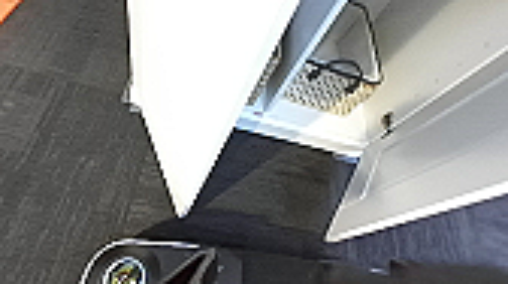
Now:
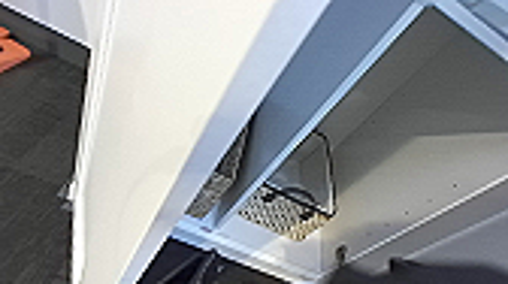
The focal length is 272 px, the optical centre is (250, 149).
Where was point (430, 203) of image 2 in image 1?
[488, 48]
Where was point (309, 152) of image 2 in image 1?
[347, 28]
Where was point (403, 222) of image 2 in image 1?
[455, 74]
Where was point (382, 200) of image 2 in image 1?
[431, 59]
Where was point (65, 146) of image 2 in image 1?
[111, 57]
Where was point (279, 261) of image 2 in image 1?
[327, 135]
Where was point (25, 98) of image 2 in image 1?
[59, 15]
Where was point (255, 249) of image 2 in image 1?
[303, 126]
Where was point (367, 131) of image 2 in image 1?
out of view
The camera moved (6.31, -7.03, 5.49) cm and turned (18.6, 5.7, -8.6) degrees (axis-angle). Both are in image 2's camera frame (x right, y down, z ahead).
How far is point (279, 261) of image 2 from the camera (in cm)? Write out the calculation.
Same point in image 1: (327, 135)
Lens distortion: small
With the camera's turn undone = (327, 135) rotated by (-18.6, -5.7, 8.6) degrees = (295, 234)
Parallax in y = 234 - 261 = -27 px
Pixels from centre = 234 - 149 = 85 px
Depth = (focal length · move down - pixels from centre · move ahead) / parallax = (272 · (-7.03) - 85 · 5.49) / (-27) = (-1912.16 - 466.65) / (-27) = -2378.81 / (-27) = 88.1 cm
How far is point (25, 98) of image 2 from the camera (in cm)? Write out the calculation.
Same point in image 1: (59, 15)
Lens distortion: small
With the camera's turn undone = (59, 15) rotated by (-18.6, -5.7, 8.6) degrees = (57, 80)
Parallax in x = 57 - 25 = 32 px
Pixels from centre = 57 - 250 = -193 px
Depth = (focal length · move right - pixels from centre · move ahead) / parallax = (272 · 6.31 - (-193) · 5.49) / 32 = (1716.32 - (-1059.57)) / 32 = 2775.89 / 32 = 86.7 cm
